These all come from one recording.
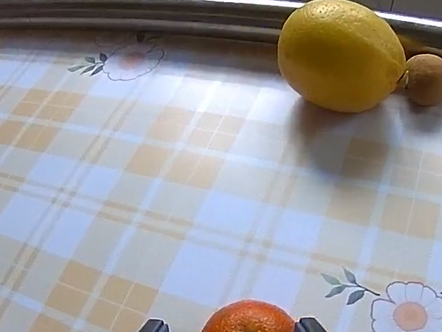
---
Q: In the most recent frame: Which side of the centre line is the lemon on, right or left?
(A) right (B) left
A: (A) right
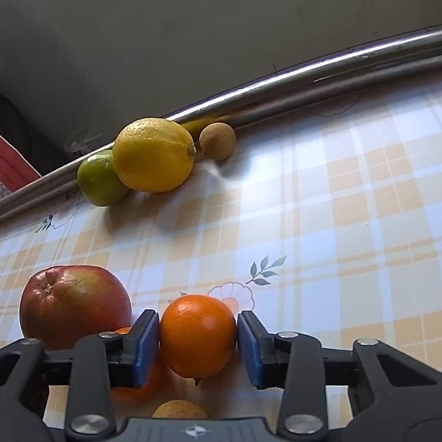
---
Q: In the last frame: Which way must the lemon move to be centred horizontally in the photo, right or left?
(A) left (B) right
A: (B) right
